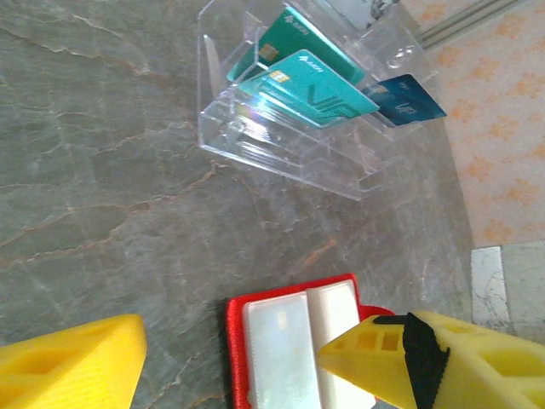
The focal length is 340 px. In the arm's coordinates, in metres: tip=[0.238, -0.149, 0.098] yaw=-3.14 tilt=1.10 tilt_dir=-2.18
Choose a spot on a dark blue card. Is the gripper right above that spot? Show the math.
Dark blue card: at (402, 98)
Spot straight below the gripper: (125, 331)
Gap right in the image: about 0.159 m
Gap up in the image: about 0.174 m
Image right, in the arm's axes = (cos(yaw), sin(yaw)) = (cos(-3.14), sin(-3.14)) = (-1.000, -0.002)
Image up, in the arm's axes = (-sin(yaw), cos(yaw)) = (0.002, -1.000)
Move = gap right * image right + gap up * image up = 0.159 * (-1.000, -0.002) + 0.174 * (0.002, -1.000) = (-0.159, -0.174) m
New position = tip + move = (0.238, -0.149) + (-0.159, -0.174) = (0.079, -0.323) m
Length of the move = sqrt((-0.159)^2 + (-0.174)^2) = 0.236 m
Lined up (within 0.02 m)? 0.236 >= 0.02, so no
